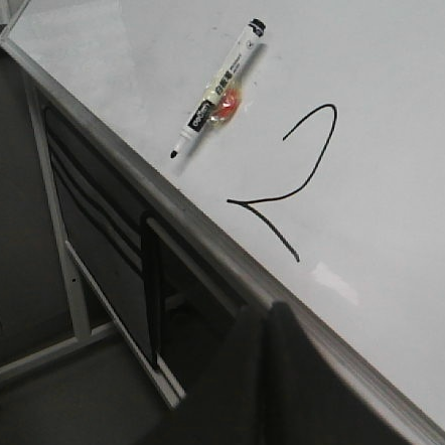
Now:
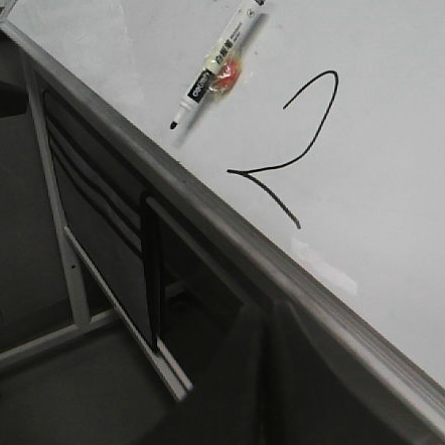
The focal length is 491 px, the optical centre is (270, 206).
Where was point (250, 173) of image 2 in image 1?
[249, 204]
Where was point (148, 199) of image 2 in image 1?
[148, 220]
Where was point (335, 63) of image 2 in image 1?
[333, 97]
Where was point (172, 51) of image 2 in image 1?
[173, 77]
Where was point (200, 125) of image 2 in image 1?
[200, 153]
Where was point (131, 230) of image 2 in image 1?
[131, 249]
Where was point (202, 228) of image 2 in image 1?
[202, 256]
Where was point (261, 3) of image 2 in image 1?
[260, 35]
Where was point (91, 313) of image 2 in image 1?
[91, 326]
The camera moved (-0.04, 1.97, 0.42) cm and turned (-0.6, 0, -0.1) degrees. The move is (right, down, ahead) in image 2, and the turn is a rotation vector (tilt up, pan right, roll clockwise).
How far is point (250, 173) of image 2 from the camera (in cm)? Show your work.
Match in image 1: (249, 204)
Lens distortion: small
Corrected for the turn = (249, 204) rotated by (0.6, 0, 0.1) degrees = (249, 199)
Disparity in y = 199 - 173 = 26 px
Pixels from centre = 199 - 206 = -7 px
Depth = (focal length * move down - pixels from centre * move ahead) / disparity = (491 * 1.97 - (-7) * 0.42) / 26 = (967.27 - (-2.94)) / 26 = 970.21 / 26 = 37.3 cm
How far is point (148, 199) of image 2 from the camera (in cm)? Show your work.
Match in image 1: (148, 220)
Lens distortion: small
Corrected for the turn = (148, 220) rotated by (0.6, 0, 0.1) degrees = (148, 215)
Disparity in y = 215 - 199 = 16 px
Pixels from centre = 215 - 206 = 9 px
Depth = (focal length * move down - pixels from centre * move ahead) / disparity = (491 * 1.97 - 9 * 0.42) / 16 = (967.27 - 3.78) / 16 = 963.49 / 16 = 60.2 cm
